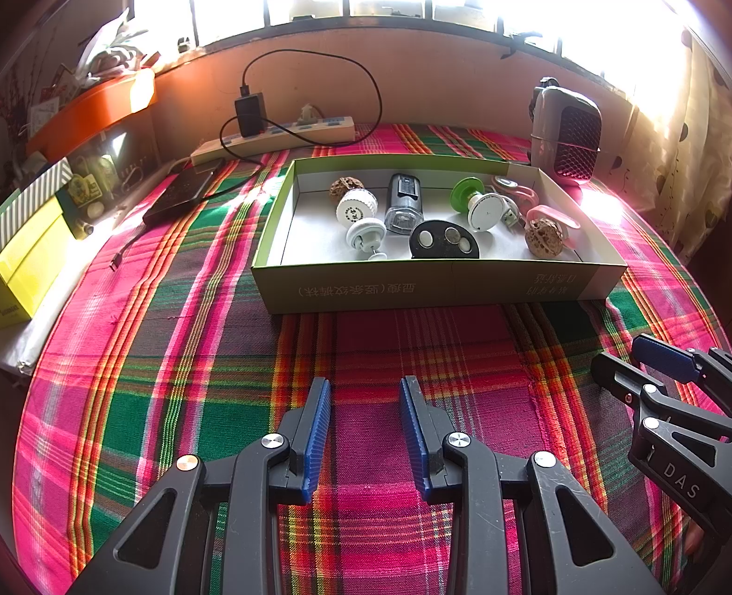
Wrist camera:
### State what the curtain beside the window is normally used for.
It is normally used to block light and give privacy at a window.

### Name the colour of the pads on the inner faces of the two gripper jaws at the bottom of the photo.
Blue

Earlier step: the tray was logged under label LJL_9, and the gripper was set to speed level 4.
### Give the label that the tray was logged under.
The tray was logged under label LJL_9.

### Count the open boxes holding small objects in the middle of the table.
One

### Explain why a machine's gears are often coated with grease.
Grease reduces friction and wear between the gear teeth as they turn.

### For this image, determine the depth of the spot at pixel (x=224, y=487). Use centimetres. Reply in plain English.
The camera is 5.9 centimeters from the spot at pixel (x=224, y=487).

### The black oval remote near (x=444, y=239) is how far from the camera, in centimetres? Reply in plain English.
Approximately 16.7 centimeters.

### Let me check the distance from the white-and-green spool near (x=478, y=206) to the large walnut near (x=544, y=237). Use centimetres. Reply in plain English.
Somewhere around 5.4 centimeters.

